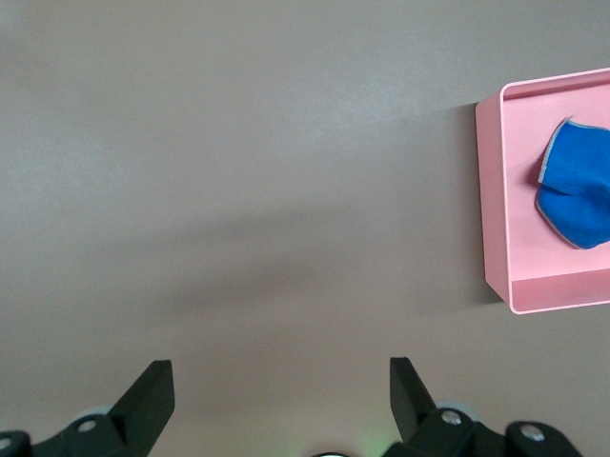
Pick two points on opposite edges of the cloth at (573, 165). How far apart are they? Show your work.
Physical size ~ 19.2 cm
Endpoints: (573, 122), (573, 245)
Size in pixels = 245 - 122 = 123 px
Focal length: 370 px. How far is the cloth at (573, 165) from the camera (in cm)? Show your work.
Distance from the camera = focal length * physical size / size in pixels = 370 * 19.2 / 123 = 57.8 cm
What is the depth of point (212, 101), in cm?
58.3
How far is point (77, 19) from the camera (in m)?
0.57
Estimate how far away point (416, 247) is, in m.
0.62
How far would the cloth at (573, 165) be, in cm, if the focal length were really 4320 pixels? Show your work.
Distance from the camera = focal length * physical size / size in pixels = 4320 * 19.2 / 123 = 674.3 cm
